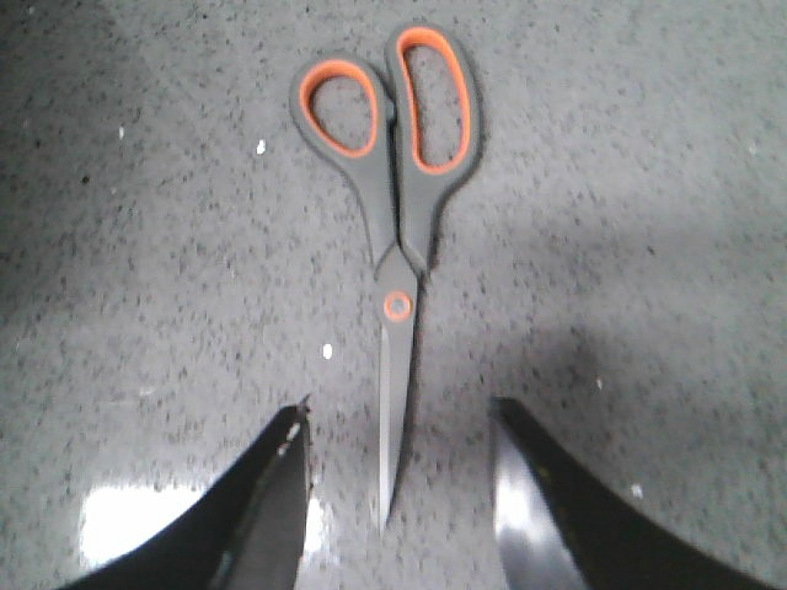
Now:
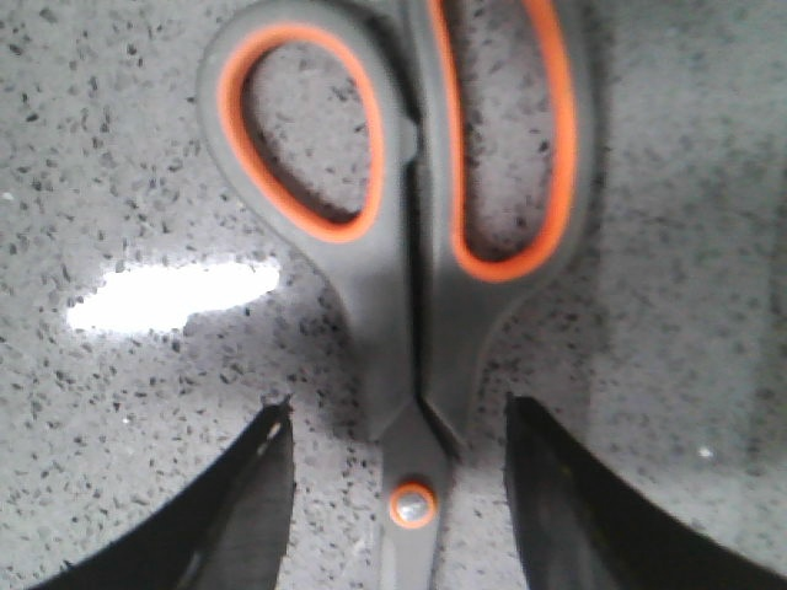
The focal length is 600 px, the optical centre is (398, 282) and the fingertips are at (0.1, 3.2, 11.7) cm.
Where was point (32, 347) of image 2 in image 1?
[186, 231]
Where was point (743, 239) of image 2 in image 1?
[567, 161]
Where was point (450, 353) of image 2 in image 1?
[415, 213]
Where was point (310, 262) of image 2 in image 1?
[340, 170]
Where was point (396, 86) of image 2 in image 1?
[383, 88]
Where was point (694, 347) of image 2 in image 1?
[551, 221]
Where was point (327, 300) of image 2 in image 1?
[349, 200]
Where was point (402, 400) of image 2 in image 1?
[390, 243]
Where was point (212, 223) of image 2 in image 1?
[289, 163]
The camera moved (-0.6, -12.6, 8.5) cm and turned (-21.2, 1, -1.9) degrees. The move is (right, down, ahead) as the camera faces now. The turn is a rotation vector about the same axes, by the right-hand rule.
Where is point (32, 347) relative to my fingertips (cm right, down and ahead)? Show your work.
Same point in image 1: (186, 231)
Lens distortion: small
Without the rotation = (186, 231) rotated by (21.2, -1, 1.9) degrees = (155, -21)
Shift in y = -21 - 347 = -368 px
Pixels from centre = -21 - 282 = -303 px
Depth = (focal length * move down - pixels from centre * move ahead) / shift = (600 * (-12.6) - (-303) * 8.5) / (-368) = (-7560 - (-2575.5)) / (-368) = -4984.5 / (-368) = 13.5 cm
Right of the camera = (x - centre x) * depth / focal length = (32 - 398) * 13.5 / 600 = -8.2 cm
Down from the camera = (y - centre y) * depth / focal length = (347 - 282) * 13.5 / 600 = 1.5 cm
From the fingertips = (right, down, depth) - fingertips = (-8.2, 1.5, 13.5) - (0.1, 3.2, 11.7) = (-8.3, -1.7, 1.8) cm
Between the fingers? no
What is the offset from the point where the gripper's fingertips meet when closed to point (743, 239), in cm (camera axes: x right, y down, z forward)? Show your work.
Same point in image 1: (567, 161)
Lens distortion: small
Without the rotation = (567, 161) rotated by (21.2, -1, 1.9) degrees = (590, -93)
Shift in y = -93 - 239 = -332 px
Pixels from centre = -93 - 282 = -375 px
Depth = (focal length * move down - pixels from centre * move ahead) / shift = (600 * (-12.6) - (-375) * 8.5) / (-332) = (-7560 - (-3187.5)) / (-332) = -4372.5 / (-332) = 13.2 cm
Right of the camera = (x - centre x) * depth / focal length = (743 - 398) * 13.2 / 600 = 7.6 cm
Down from the camera = (y - centre y) * depth / focal length = (239 - 282) * 13.2 / 600 = -0.9 cm
From the fingertips = (right, down, depth) - fingertips = (7.6, -0.9, 13.2) - (0.1, 3.2, 11.7) = (7.5, -4.1, 1.5) cm
Between the fingers? no
